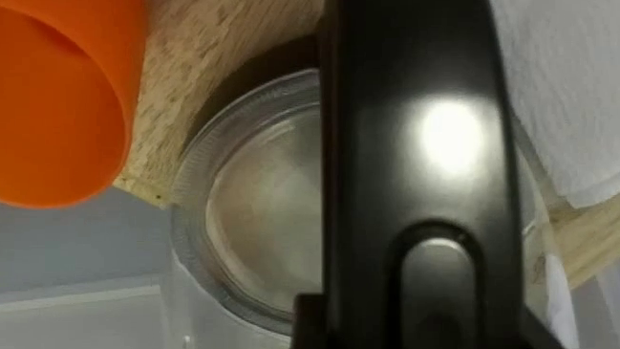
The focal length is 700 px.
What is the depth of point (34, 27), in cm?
28.1
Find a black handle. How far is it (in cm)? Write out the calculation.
Location: (424, 299)
Edge pixels: (325, 185), (515, 178)
Size in pixels = sqrt((515 - 325)^2 + (185 - 178)^2) = 190 px
Actual size: about 3.7 cm
Depth = focal length * actual size / size in pixels = 700 * 3.7 / 190 = 13.6 cm
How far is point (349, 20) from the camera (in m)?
0.144
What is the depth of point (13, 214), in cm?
62.3
